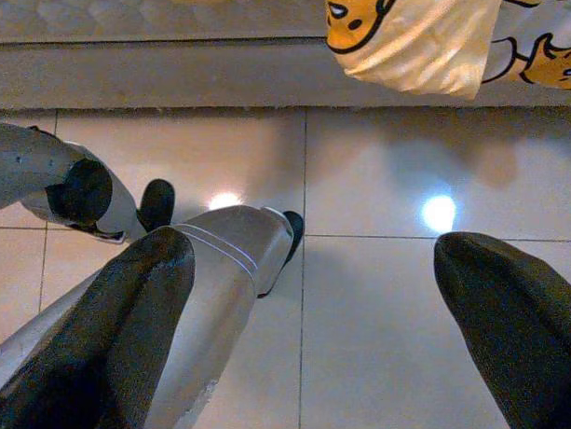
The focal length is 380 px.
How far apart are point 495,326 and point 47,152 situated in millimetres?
424

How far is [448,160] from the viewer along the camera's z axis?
70.4cm

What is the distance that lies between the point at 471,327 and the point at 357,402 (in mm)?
680

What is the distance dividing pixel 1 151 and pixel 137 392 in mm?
353

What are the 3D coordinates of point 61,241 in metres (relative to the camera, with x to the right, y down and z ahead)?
(-0.453, 0.054, 0.757)

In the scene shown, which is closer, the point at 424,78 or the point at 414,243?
the point at 424,78

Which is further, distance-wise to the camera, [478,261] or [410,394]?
[410,394]

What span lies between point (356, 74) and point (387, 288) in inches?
18.28

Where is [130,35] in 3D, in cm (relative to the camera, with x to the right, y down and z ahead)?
(-20.6, -23.8, 49.5)

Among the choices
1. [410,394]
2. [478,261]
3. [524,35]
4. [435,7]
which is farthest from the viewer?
[410,394]

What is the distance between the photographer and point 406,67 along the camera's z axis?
32.6 centimetres

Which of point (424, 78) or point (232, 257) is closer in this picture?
point (232, 257)

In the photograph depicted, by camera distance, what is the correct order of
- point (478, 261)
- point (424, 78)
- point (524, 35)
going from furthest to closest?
point (524, 35) > point (424, 78) > point (478, 261)

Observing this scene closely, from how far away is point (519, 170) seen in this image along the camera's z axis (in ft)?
2.294

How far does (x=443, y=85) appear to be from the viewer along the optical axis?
0.362 metres

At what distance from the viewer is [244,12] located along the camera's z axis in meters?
0.434

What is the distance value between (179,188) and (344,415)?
1.717 feet

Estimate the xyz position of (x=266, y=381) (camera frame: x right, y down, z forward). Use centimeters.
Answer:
(-3.5, 31.3, 70.5)

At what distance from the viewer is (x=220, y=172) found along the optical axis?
0.727m

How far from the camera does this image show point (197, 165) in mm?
730

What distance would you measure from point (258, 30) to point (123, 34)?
7.26 inches

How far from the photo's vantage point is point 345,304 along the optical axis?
69.4 cm

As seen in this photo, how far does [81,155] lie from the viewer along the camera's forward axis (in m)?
0.434
